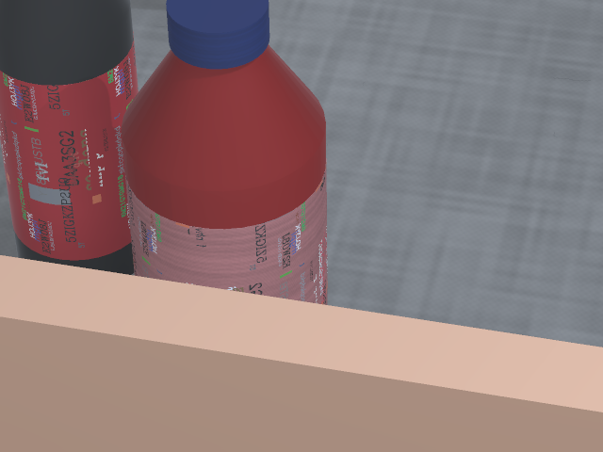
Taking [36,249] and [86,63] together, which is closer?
[86,63]

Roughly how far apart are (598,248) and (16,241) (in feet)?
0.687

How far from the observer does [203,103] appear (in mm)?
598

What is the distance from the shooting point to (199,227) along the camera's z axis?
613 mm

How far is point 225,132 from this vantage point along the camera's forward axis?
1.965ft

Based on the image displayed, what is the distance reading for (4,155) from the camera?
0.700 m

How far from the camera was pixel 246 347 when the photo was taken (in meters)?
0.463

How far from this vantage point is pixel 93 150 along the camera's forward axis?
2.238ft

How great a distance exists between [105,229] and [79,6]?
0.092 metres

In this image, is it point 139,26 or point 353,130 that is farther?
point 139,26

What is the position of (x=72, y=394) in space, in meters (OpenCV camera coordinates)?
(-0.055, 0.040, 0.484)

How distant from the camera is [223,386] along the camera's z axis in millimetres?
470

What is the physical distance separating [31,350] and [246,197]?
5.56 inches

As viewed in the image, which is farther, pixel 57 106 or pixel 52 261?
pixel 52 261

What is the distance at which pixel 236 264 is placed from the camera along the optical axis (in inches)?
24.48

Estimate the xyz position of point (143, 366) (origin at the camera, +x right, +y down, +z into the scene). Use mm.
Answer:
(-37, 33, 472)

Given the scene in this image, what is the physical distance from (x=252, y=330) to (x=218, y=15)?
0.492ft
